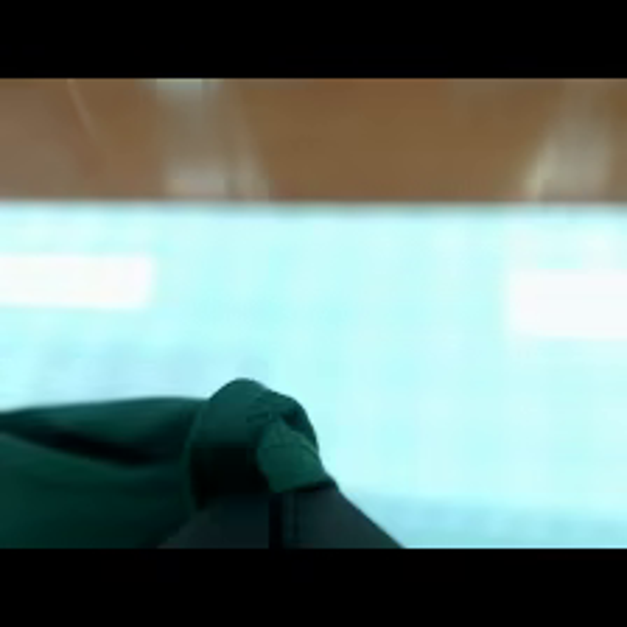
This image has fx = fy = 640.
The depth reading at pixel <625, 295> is 67.2 centimeters.
